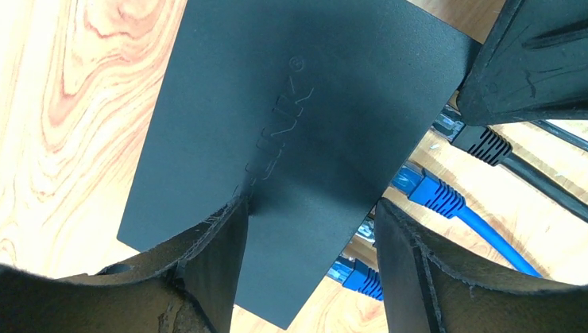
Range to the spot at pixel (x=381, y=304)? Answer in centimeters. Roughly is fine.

19 cm.

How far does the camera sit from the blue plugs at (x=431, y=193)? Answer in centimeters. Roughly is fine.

14 cm.

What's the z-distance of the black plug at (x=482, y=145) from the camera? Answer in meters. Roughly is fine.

0.13 m.

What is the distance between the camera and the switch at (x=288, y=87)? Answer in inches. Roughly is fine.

5 in.

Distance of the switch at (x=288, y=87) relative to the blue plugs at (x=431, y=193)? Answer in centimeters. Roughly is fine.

7 cm.

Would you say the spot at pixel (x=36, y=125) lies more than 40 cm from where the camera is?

No.

